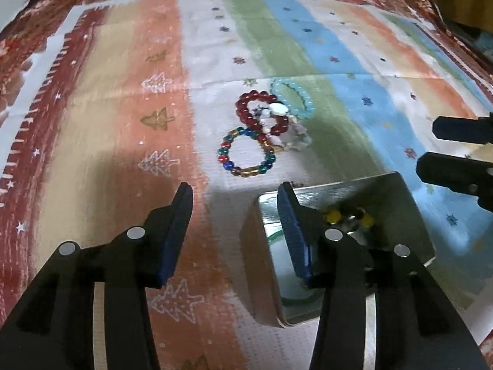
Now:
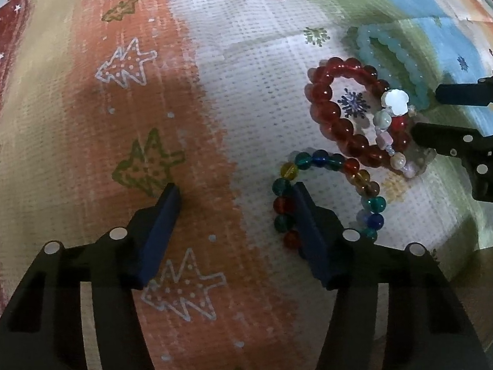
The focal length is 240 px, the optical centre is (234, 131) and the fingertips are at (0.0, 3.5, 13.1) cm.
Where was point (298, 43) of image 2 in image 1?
[239, 84]
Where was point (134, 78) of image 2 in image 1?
[160, 89]
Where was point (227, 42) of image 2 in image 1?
[204, 80]
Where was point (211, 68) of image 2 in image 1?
[194, 90]
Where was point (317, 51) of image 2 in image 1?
[248, 88]
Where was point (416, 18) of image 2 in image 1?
[329, 74]
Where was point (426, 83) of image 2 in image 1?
[316, 106]
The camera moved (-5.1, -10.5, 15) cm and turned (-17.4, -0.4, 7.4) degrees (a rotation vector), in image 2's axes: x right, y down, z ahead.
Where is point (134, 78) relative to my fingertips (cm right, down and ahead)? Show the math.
Match in image 1: (160, 89)
Lens distortion: small
With the camera's turn undone = (160, 89) rotated by (17.4, 0.4, -7.4) degrees = (144, 19)
Shift in y = 19 − 78 = -59 px
Pixels from centre = 19 − 131 = -112 px
Depth = (focal length × move down − pixels from centre × move ahead) ÷ shift = (240 × (-10.5) − (-112) × 15) ÷ (-59) = (-2520 − (-1680)) ÷ (-59) = -840 ÷ (-59) = 14.2 cm
Right of the camera ≈ -6.4 cm
Down from the camera ≈ -3.4 cm
Offset = (right, down, depth) − fingertips = (-6.4, -3.4, 14.2) − (0.0, 3.5, 13.1) = (-6.4, -6.9, 1.1) cm
Would the fingertips close on that exact spot? no
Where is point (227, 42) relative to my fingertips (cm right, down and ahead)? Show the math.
Match in image 1: (204, 80)
Lens distortion: too large to triangulate
Estimated depth ≈ 15.2 cm
Right of the camera ≈ -0.5 cm
Down from the camera ≈ -5.9 cm
Offset = (right, down, depth) − fingertips = (-0.5, -5.9, 15.2) − (0.0, 3.5, 13.1) = (-0.5, -9.4, 2.1) cm
Would the fingertips close on that exact spot? no
